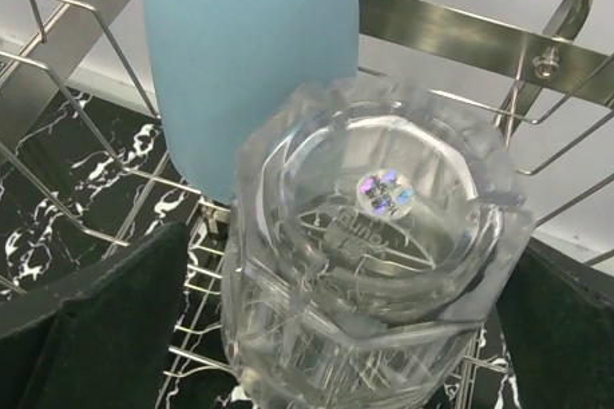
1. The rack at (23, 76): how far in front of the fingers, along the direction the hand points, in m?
about 0.065 metres
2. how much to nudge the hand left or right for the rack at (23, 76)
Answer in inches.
4.5 inches to the left
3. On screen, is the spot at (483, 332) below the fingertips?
yes
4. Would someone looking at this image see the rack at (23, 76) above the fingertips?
yes
